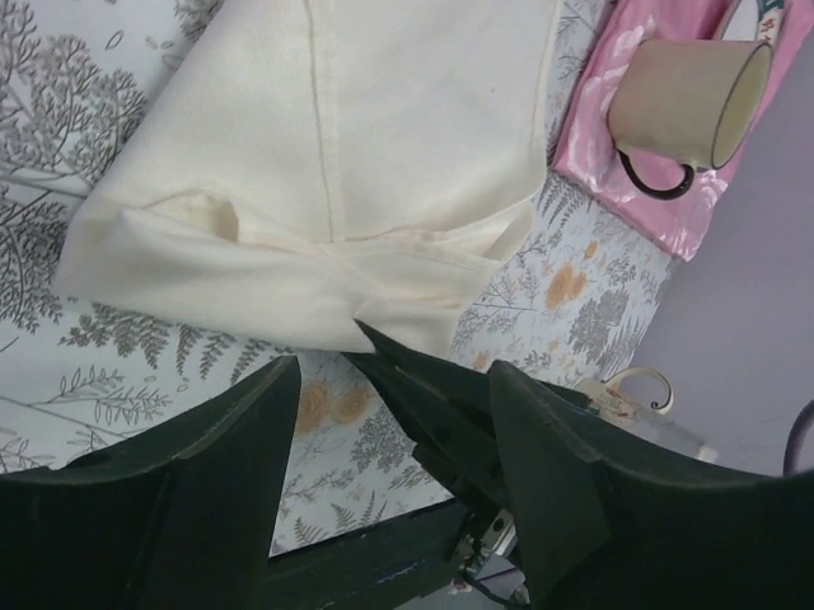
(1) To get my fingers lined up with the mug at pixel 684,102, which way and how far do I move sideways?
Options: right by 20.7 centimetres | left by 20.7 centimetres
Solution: right by 20.7 centimetres
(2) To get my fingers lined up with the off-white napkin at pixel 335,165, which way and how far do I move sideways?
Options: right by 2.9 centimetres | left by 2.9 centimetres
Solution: left by 2.9 centimetres
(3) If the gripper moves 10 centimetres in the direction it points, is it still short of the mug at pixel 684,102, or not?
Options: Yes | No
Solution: Yes
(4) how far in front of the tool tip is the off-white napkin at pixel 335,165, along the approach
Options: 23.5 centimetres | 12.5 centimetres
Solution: 12.5 centimetres
